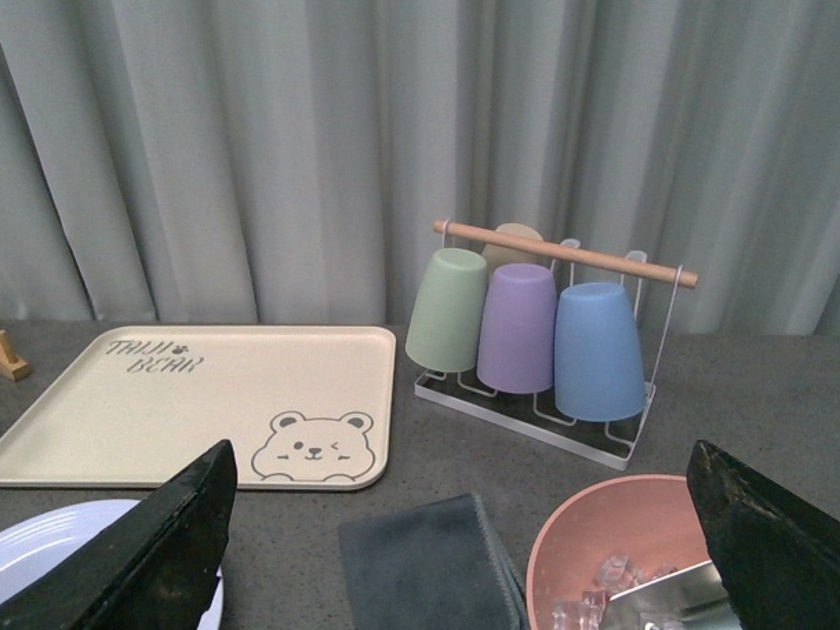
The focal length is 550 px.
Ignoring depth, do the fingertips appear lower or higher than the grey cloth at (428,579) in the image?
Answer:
higher
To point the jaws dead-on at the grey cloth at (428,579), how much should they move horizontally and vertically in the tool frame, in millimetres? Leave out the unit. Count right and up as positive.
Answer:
(7, -287)
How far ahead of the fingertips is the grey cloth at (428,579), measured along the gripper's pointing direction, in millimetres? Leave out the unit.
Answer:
178
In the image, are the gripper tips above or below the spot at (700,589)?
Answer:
above
